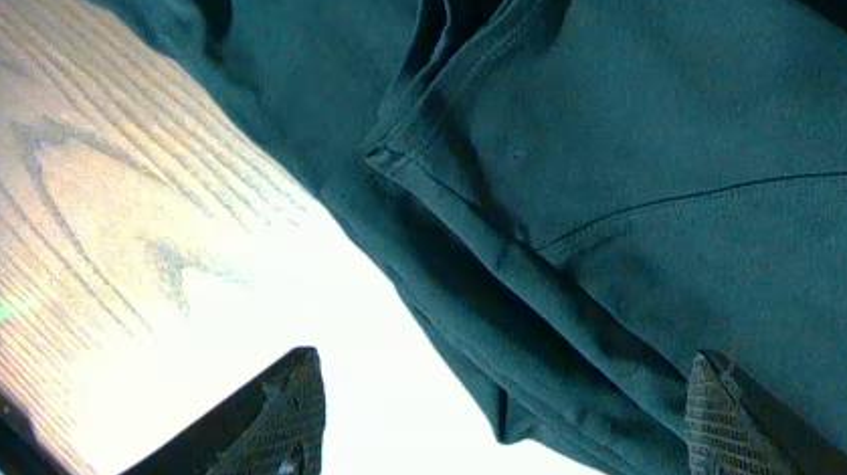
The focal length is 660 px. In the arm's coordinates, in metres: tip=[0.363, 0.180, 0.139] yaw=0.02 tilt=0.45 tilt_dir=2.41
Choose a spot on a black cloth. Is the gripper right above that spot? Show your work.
Black cloth: pixel (668, 136)
Spot straight below the gripper: (641, 215)
Offset right in the image ≈ 0.008 m
Offset up in the image ≈ 0.027 m
Image right, in the arm's axes = (cos(yaw), sin(yaw)) = (cos(0.02), sin(0.02)) = (1.000, 0.020)
Image up, in the arm's axes = (-sin(yaw), cos(yaw)) = (-0.020, 1.000)
Move = offset right * image right + offset up * image up = 0.008 * (1.000, 0.020) + 0.027 * (-0.020, 1.000) = (0.007, 0.027) m
Target = tip + move = (0.363, 0.180) + (0.007, 0.027) = (0.370, 0.207) m
Length of the move = sqrt(0.007^2 + 0.027^2) = 0.028 m
Lined up (within 0.02 m)? 0.028 >= 0.02, so no
